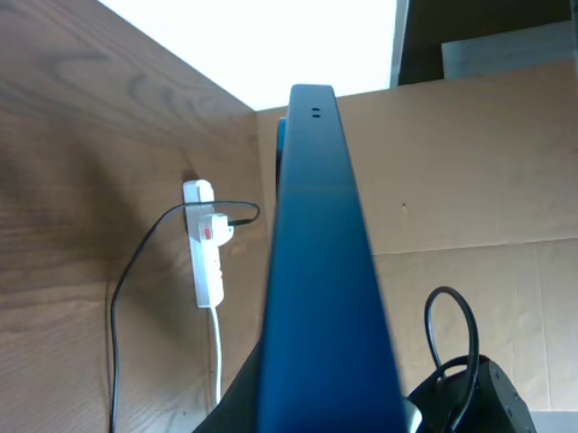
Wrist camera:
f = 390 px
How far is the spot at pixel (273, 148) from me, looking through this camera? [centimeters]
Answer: About 105.8 cm from the camera.
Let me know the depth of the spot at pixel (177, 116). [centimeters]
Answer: I'd say 64.7 cm.
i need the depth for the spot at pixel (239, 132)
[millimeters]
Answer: Roughly 927 mm.
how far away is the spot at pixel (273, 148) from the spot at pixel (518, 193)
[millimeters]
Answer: ~613 mm
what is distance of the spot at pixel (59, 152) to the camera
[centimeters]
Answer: Around 39.9 cm.
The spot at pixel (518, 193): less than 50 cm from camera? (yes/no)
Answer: no
